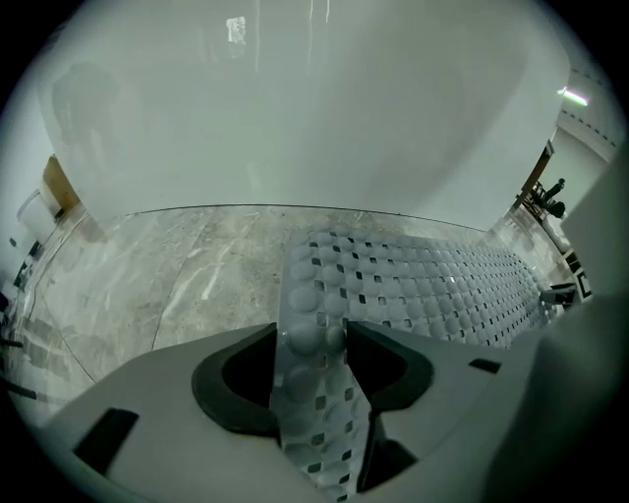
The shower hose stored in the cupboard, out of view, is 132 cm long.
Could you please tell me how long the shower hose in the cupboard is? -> 132 cm
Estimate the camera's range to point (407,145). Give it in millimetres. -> I'd estimate 168 millimetres.
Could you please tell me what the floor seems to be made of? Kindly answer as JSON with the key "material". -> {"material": "stone or stone-look tile"}
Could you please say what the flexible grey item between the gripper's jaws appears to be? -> A bath mat
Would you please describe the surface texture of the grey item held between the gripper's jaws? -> Rounded bumps with small holes
